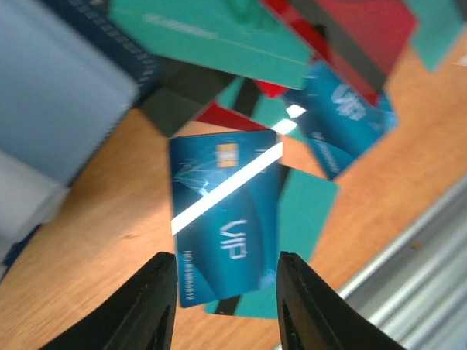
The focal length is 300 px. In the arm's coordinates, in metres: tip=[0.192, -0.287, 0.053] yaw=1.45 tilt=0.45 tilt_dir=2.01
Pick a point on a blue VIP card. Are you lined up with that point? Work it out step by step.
Blue VIP card: pixel (224, 173)
Going straight down, the gripper lands at: (188, 214)
Error right in the image ≈ 0.018 m
Error up in the image ≈ 0.017 m
Image right, in the arm's axes = (cos(yaw), sin(yaw)) = (cos(1.45), sin(1.45)) = (0.121, 0.993)
Image up, in the arm's axes = (-sin(yaw), cos(yaw)) = (-0.993, 0.121)
Move = error right × image right + error up × image up = 0.018 × (0.121, 0.993) + 0.017 × (-0.993, 0.121) = (-0.015, 0.020) m
Target = tip + move = (0.192, -0.287) + (-0.015, 0.020) = (0.177, -0.267) m
Distance to move = √((-0.015)² + 0.020²) = 0.025 m
Lined up (within 0.02 m)? 0.025 ≥ 0.02, so no
